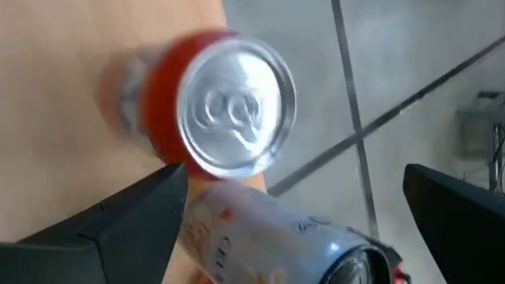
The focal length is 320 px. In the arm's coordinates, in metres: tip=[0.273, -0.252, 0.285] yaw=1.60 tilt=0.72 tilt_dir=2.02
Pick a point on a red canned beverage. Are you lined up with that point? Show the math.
Red canned beverage: at (199, 97)
Spot straight below the gripper: (259, 161)
Offset right in the picture ≈ -0.026 m
Offset up in the picture ≈ 0.026 m
Picture right, in the arm's axes = (cos(yaw), sin(yaw)) = (cos(1.60), sin(1.60)) = (-0.029, 1.000)
Picture up, in the arm's axes = (-sin(yaw), cos(yaw)) = (-1.000, -0.029)
Move = offset right · picture right + offset up · picture up = -0.026 · (-0.029, 1.000) + 0.026 · (-1.000, -0.029) = (-0.025, -0.027) m
New position = tip + move = (0.273, -0.252) + (-0.025, -0.027) = (0.248, -0.279) m
Distance to move = √((-0.025)² + (-0.027)²) = 0.037 m
Lined up (within 0.02 m)? 0.037 ≥ 0.02, so no
